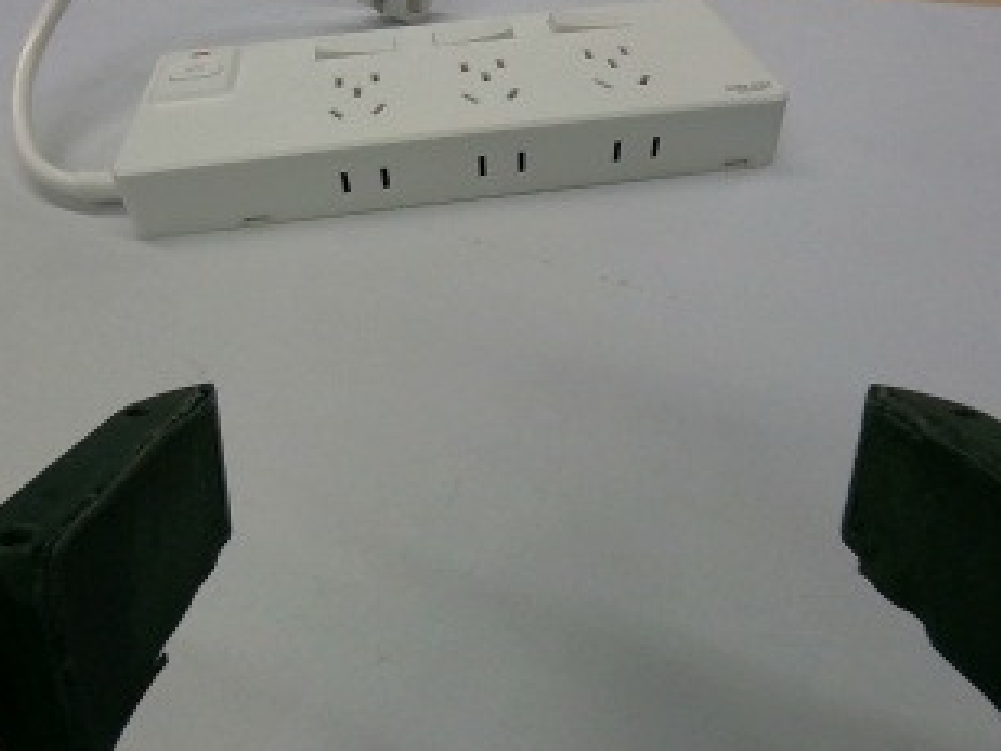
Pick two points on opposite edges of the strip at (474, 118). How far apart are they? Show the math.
Physical size: about 27.3 cm
Opposite edges: (13, 104), (780, 128)
Apparent size = sqrt((780 - 13)^2 + (128 - 104)^2) = 767 px
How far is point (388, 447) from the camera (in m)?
0.167
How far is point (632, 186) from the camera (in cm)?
23.3
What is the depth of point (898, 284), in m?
0.194
